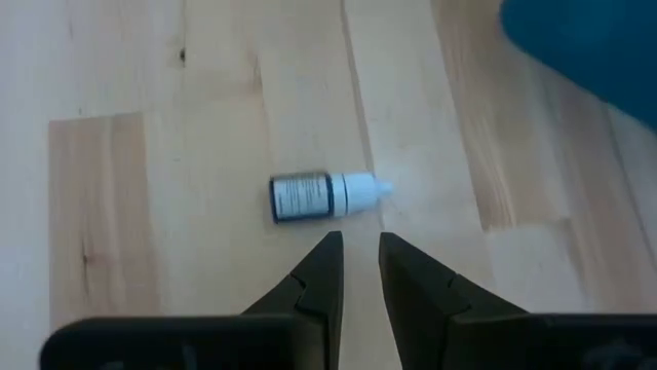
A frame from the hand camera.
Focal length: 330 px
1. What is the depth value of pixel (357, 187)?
13.7 cm
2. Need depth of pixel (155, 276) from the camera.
13.2 cm
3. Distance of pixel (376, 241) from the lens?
14.2 cm
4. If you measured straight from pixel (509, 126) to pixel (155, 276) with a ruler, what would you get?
16.9 cm
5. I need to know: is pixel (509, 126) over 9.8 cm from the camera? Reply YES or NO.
YES
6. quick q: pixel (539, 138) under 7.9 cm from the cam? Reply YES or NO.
NO
